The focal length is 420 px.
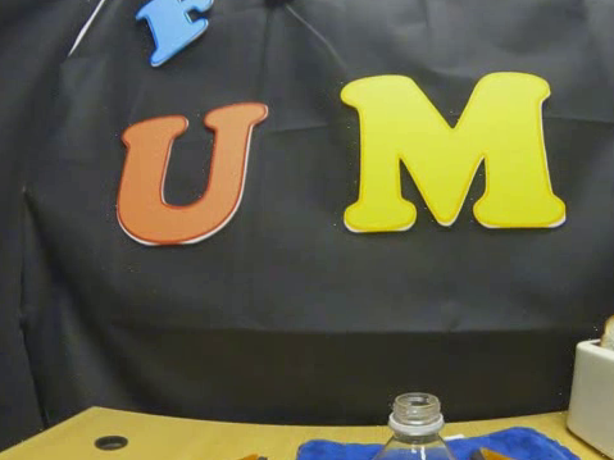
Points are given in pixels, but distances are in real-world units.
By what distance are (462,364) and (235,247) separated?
0.39m

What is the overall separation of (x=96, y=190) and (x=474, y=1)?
2.680ft

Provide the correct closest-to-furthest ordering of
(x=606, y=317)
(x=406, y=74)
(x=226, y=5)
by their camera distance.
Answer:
1. (x=606, y=317)
2. (x=406, y=74)
3. (x=226, y=5)

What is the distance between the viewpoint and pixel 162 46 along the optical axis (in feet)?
2.63

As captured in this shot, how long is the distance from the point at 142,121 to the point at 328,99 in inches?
14.99

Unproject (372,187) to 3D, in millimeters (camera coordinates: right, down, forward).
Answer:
(92, -70, 577)

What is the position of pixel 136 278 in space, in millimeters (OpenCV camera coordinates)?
(-297, 85, 655)

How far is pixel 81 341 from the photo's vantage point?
2.245 feet

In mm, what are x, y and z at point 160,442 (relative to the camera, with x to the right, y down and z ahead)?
(-228, 338, 490)

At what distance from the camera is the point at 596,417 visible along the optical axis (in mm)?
365

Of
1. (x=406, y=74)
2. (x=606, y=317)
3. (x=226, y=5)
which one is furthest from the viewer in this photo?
(x=226, y=5)

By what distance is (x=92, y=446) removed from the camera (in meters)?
0.46

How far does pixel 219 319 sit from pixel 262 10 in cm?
69.4

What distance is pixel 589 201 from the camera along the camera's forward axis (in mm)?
499

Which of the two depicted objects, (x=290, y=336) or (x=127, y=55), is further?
(x=127, y=55)

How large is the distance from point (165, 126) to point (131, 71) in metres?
0.24

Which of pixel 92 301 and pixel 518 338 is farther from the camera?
pixel 92 301

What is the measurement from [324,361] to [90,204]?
21.70 inches

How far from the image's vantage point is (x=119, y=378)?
65.8 centimetres

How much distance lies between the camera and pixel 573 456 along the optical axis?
0.33m

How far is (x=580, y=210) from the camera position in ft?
1.64

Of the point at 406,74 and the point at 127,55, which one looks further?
the point at 127,55

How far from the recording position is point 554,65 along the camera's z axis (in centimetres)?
54.7
